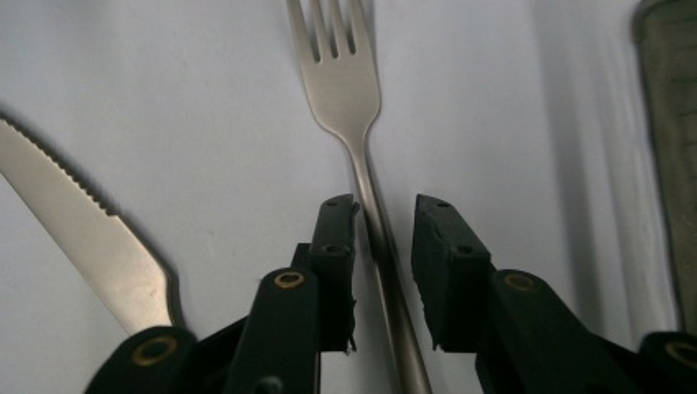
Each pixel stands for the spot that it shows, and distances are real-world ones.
From point 181,242 to point 498,73 it is 12 centimetres.
Point 498,73 has a depth from the camera of 12 centimetres.
Measured point to point, point 74,148 and point 454,92 are 13 centimetres apart.
